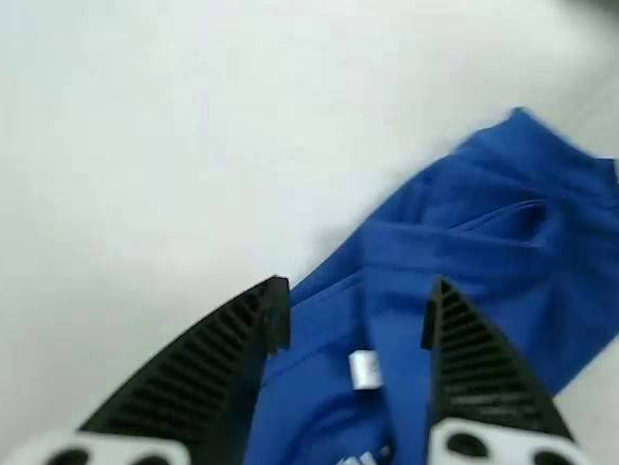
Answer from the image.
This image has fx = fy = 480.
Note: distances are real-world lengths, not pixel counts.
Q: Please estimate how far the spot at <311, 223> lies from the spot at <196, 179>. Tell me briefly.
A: About 0.063 m.
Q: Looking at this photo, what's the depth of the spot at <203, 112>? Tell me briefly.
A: Depth: 0.242 m.
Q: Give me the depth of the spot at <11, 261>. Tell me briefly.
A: It's 0.264 m away.
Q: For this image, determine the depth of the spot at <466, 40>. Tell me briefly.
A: It's about 0.220 m away.
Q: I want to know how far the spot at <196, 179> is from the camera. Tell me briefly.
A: Roughly 0.244 m from the viewpoint.
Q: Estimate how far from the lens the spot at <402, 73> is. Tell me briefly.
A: It's roughly 0.226 m from the lens.
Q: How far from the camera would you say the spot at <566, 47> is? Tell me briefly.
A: The spot at <566, 47> sits about 0.214 m away.
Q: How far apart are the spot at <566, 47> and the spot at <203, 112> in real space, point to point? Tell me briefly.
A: About 0.171 m.
